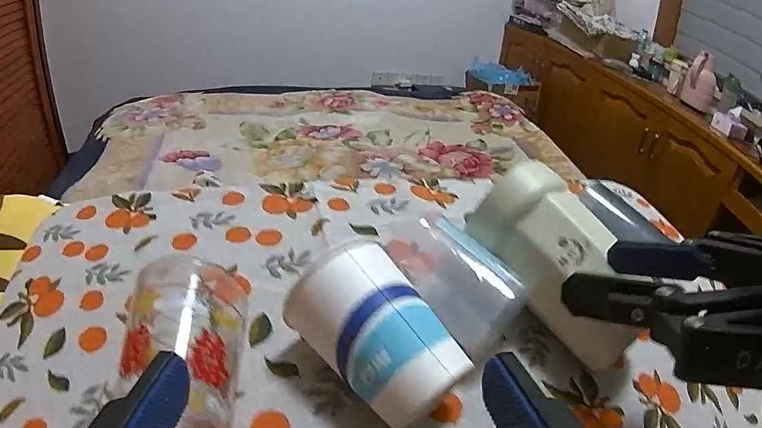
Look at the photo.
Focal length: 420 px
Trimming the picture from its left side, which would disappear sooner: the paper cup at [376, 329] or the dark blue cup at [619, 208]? the paper cup
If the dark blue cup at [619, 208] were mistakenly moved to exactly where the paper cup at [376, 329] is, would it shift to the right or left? left
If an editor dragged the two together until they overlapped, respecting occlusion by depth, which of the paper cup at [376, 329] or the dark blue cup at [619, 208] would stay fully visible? the paper cup
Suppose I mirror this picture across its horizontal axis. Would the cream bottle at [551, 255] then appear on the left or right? right
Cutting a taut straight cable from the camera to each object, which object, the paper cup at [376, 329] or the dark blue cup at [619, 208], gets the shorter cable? the paper cup
